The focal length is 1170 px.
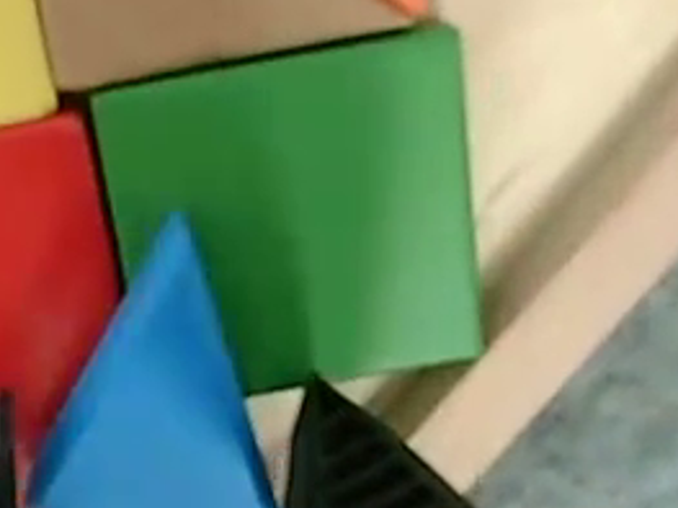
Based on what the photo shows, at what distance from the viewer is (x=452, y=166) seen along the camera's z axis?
0.112 m

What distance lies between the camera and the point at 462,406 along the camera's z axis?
0.124 meters

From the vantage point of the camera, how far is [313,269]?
115 millimetres

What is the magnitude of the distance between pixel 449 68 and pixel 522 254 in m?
0.024

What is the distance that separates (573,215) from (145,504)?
50 millimetres

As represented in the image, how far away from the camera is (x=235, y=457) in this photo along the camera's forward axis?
4.48 inches

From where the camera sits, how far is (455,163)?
0.367ft

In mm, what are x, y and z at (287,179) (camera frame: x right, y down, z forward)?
(-5, -7, 110)

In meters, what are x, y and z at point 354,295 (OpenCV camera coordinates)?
(0.001, 0.004, 0.117)

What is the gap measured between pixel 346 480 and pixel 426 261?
0.022m

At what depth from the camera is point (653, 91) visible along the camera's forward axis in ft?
0.383

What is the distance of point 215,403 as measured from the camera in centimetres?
11.1

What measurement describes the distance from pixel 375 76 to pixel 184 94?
0.056ft

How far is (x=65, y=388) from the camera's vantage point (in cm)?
12.0

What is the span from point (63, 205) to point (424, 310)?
0.121ft

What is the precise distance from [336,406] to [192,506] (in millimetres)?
18

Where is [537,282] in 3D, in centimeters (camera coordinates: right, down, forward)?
(1.9, 0.3, 12.0)

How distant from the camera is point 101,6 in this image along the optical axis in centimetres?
10.2
